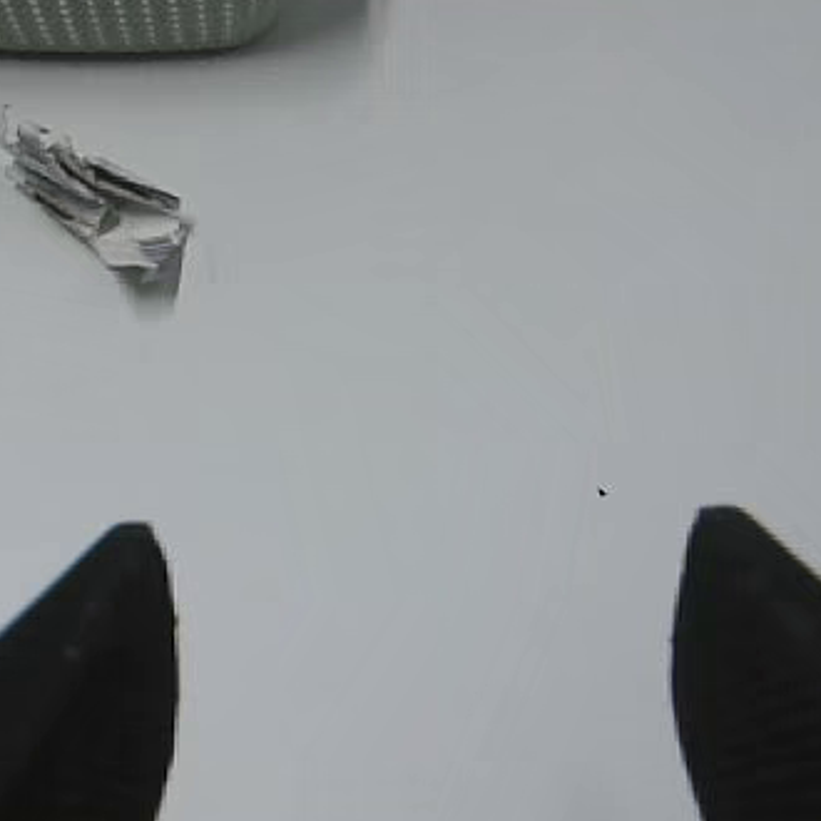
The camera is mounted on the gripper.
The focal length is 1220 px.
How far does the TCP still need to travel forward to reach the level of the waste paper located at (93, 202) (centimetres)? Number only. 32.2
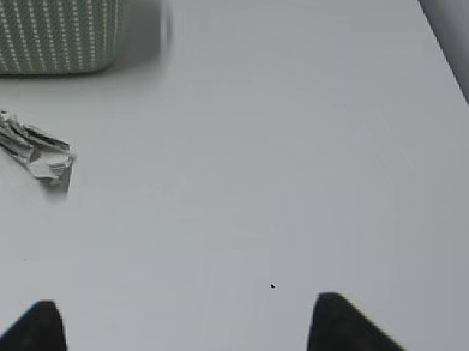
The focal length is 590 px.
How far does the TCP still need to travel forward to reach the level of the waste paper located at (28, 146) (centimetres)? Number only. 32.3
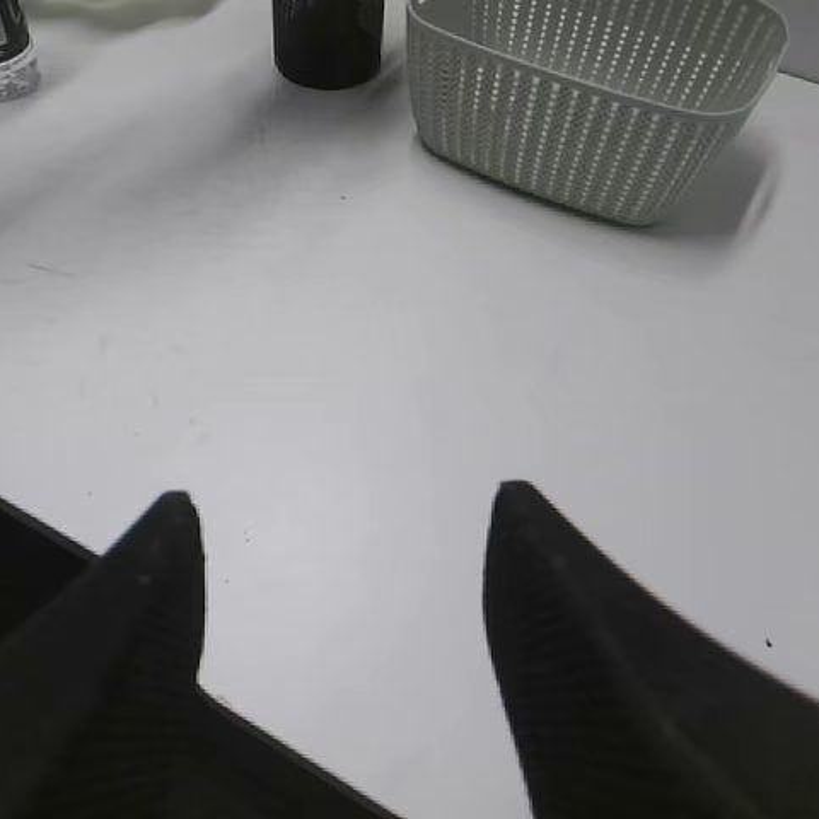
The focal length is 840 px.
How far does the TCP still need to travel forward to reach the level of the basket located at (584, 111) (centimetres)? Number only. 36.0
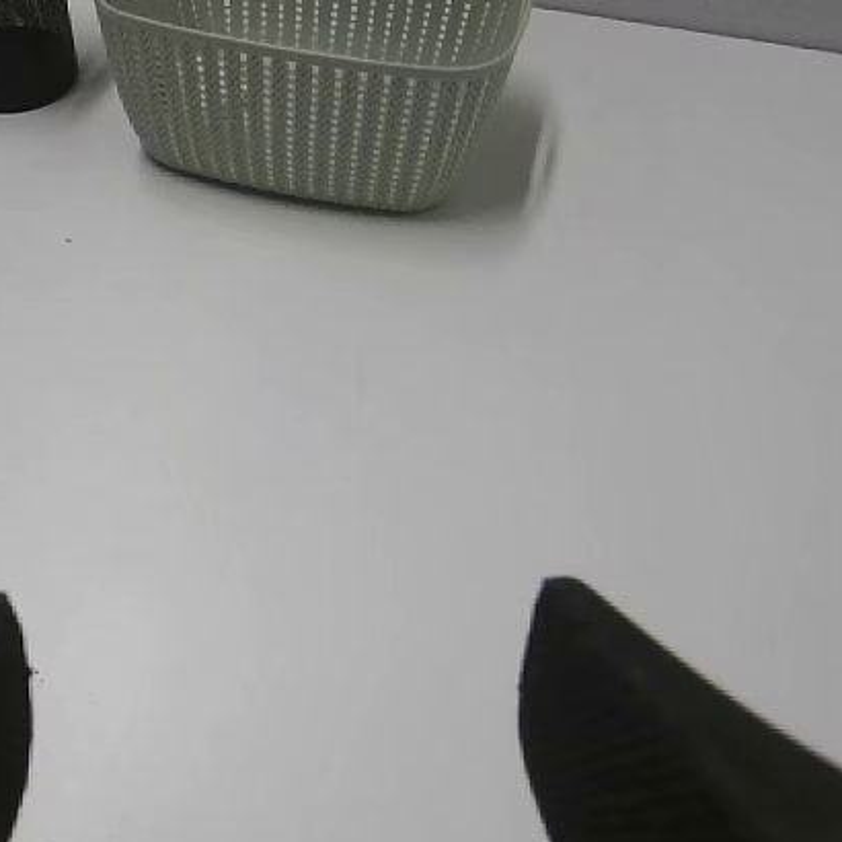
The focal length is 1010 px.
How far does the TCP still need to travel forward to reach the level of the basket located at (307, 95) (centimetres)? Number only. 38.5
